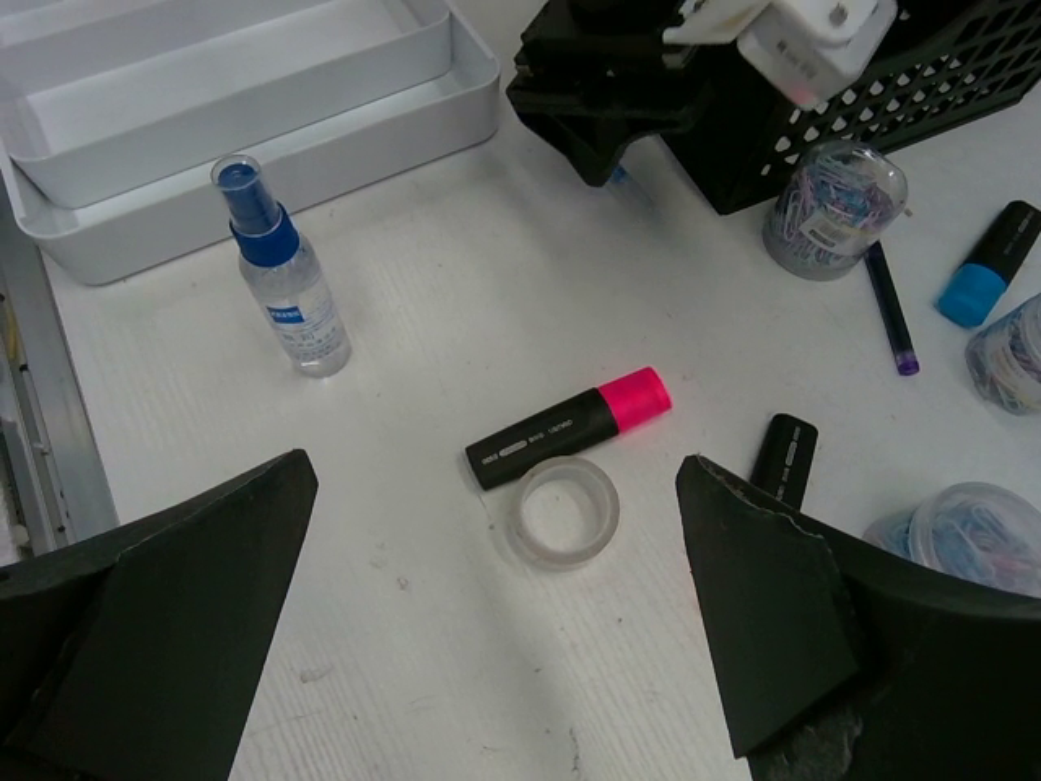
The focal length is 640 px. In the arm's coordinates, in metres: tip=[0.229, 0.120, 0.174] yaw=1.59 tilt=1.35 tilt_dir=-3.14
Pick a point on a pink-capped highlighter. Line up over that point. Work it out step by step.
Pink-capped highlighter: pixel (568, 430)
Where the gripper would land: (479, 590)
Offset right in the picture ≈ 0.039 m
Offset up in the picture ≈ 0.073 m
Picture right, in the arm's axes = (cos(yaw), sin(yaw)) = (cos(1.59), sin(1.59)) = (-0.019, 1.000)
Picture up, in the arm's axes = (-sin(yaw), cos(yaw)) = (-1.000, -0.019)
Move = offset right × picture right + offset up × picture up = 0.039 × (-0.019, 1.000) + 0.073 × (-1.000, -0.019) = (-0.074, 0.038) m
Goal = tip + move = (0.229, 0.120) + (-0.074, 0.038) = (0.155, 0.158) m
Length of the move = √((-0.074)² + 0.038²) = 0.083 m
Already lined up (within 0.02 m)? 0.083 ≥ 0.02, so no
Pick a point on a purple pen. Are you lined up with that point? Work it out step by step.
Purple pen: pixel (887, 305)
Where the gripper would land: (479, 590)
Offset right in the picture ≈ 0.227 m
Offset up in the picture ≈ 0.161 m
Picture right, in the arm's axes = (cos(yaw), sin(yaw)) = (cos(1.59), sin(1.59)) = (-0.019, 1.000)
Picture up, in the arm's axes = (-sin(yaw), cos(yaw)) = (-1.000, -0.019)
Move = offset right × picture right + offset up × picture up = 0.227 × (-0.019, 1.000) + 0.161 × (-1.000, -0.019) = (-0.165, 0.224) m
Goal = tip + move = (0.229, 0.120) + (-0.165, 0.224) = (0.064, 0.344) m
Length of the move = √((-0.165)² + 0.224²) = 0.278 m
Lined up (within 0.02 m)? 0.278 ≥ 0.02, so no
